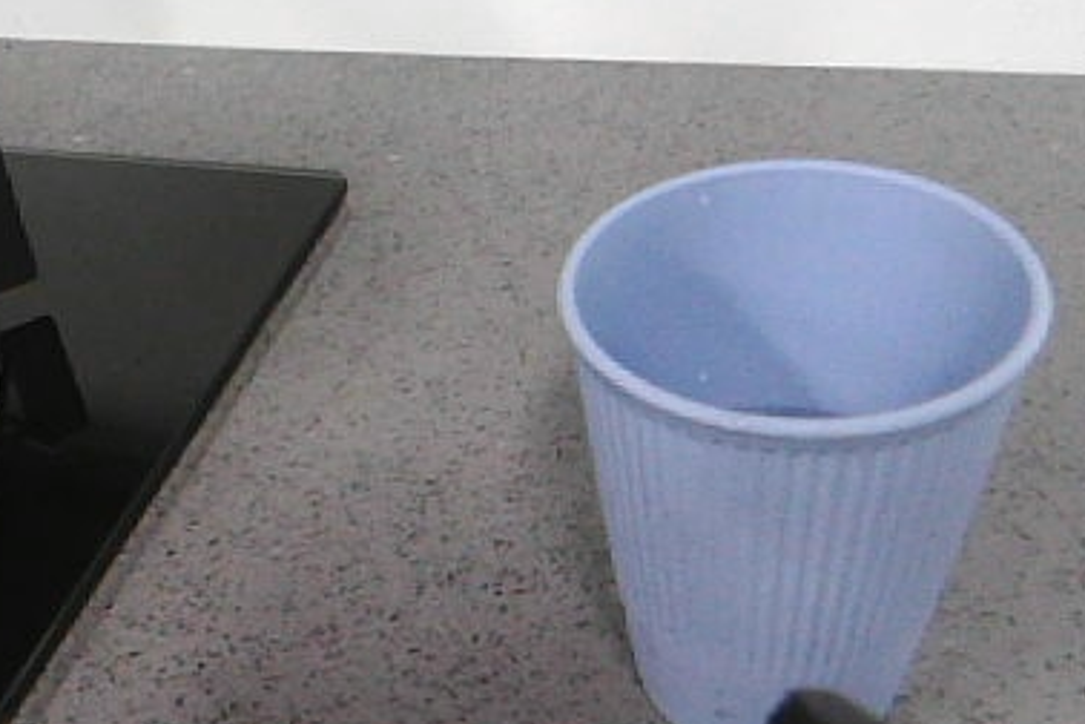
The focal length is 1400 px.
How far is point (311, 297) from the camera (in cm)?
45.9
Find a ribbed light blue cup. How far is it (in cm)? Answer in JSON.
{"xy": [805, 331], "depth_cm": 29.6}
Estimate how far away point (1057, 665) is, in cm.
31.0
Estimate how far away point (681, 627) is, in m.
0.277
